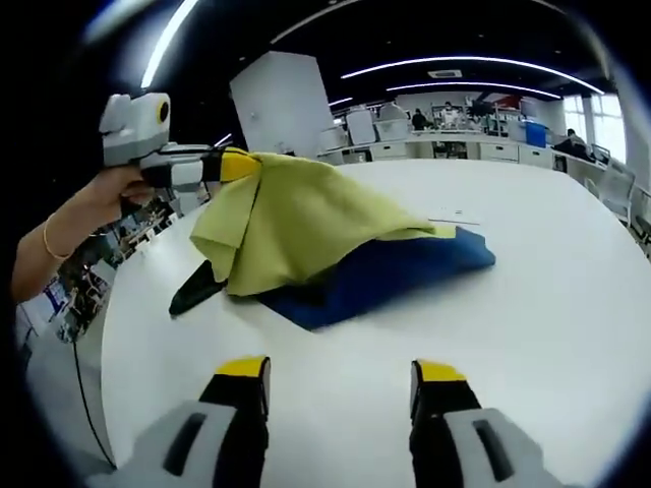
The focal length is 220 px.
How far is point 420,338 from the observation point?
0.157 metres

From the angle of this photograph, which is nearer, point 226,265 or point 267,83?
point 226,265

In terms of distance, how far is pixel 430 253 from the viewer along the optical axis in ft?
0.659

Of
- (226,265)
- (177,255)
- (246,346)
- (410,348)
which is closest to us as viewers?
(410,348)

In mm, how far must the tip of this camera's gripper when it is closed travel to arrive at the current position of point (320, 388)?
47

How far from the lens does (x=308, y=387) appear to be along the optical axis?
0.468ft

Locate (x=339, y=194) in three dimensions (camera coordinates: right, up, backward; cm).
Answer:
(0.3, 5.9, -18.4)

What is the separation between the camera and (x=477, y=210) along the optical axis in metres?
0.315

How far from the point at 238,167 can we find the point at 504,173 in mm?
715

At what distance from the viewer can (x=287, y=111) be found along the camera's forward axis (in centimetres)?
231.1

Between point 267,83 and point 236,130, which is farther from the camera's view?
point 236,130

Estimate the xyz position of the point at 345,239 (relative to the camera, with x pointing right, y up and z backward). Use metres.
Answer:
(0.009, 0.019, -0.183)

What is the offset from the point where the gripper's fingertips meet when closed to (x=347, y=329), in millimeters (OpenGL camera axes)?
(-1, -5, -56)

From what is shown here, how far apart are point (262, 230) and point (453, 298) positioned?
208 millimetres

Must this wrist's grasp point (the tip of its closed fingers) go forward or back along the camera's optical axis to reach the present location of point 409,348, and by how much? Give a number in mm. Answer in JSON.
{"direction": "forward", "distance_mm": 24}

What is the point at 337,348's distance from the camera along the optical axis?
0.169 meters

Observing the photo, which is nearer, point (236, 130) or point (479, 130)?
point (236, 130)

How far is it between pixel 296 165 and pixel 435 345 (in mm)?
201

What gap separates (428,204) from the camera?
1.236 ft

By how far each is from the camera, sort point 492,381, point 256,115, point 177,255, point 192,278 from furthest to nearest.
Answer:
point 256,115, point 177,255, point 192,278, point 492,381

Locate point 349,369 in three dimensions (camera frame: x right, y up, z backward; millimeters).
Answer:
(11, -83, -150)

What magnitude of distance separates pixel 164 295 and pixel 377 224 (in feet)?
1.445

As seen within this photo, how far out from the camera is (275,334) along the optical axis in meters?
0.199

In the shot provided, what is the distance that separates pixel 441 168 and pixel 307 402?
734 mm

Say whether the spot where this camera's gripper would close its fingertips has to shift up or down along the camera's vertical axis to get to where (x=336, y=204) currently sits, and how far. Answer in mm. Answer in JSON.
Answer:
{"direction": "up", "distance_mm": 106}

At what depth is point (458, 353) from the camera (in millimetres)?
135

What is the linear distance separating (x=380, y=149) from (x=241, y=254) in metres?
2.170
